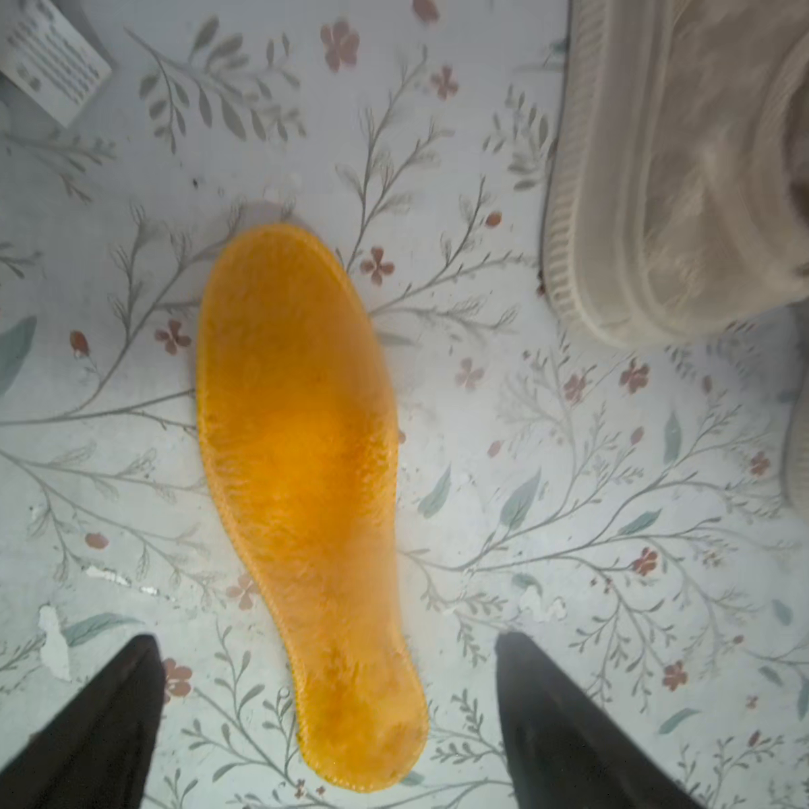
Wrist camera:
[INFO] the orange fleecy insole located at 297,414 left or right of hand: left
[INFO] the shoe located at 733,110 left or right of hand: right
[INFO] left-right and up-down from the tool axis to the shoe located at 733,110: right 124 millimetres, then up 100 millimetres
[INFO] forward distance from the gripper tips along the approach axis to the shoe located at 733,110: 103 millimetres
